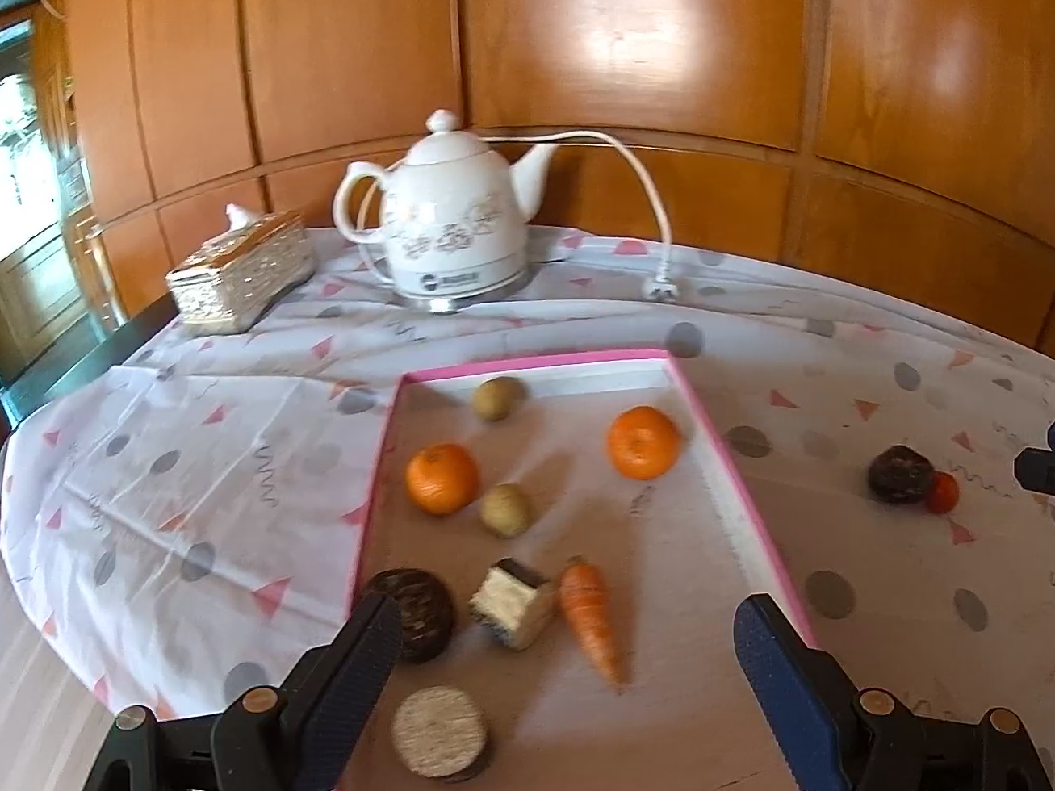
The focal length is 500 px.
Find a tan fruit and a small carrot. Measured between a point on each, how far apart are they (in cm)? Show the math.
Tan fruit: at (505, 509), depth ≈ 24.7 cm
Small carrot: at (581, 592), depth ≈ 21.1 cm
Gap across the image ≈ 5.0 cm
Depth gap = 24.7 - 21.1 = 3.6 cm
Distance = √(gap across the image² + depth gap²) = √(5.0² + 3.6²) = 6.2 cm
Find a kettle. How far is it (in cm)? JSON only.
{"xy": [456, 207], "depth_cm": 40.5}
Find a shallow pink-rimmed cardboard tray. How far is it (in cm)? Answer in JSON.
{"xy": [595, 786], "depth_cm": 16.4}
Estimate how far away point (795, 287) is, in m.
0.48
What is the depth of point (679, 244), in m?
0.53
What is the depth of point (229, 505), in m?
0.28
